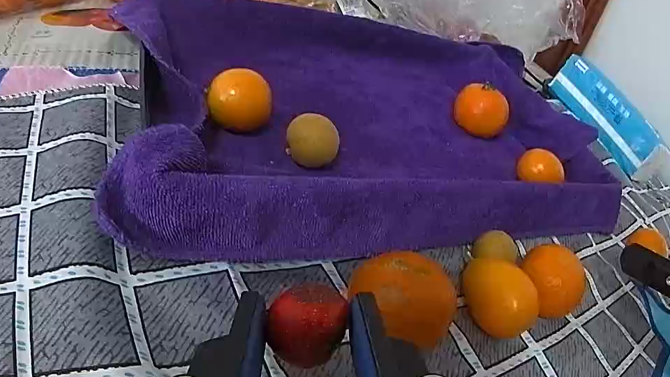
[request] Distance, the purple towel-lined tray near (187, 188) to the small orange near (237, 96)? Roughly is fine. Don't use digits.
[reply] three inches
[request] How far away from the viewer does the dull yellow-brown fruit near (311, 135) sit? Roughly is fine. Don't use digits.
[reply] eight inches
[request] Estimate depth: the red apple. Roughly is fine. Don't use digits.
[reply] four inches
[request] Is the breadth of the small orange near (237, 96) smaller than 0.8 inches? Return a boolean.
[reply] false
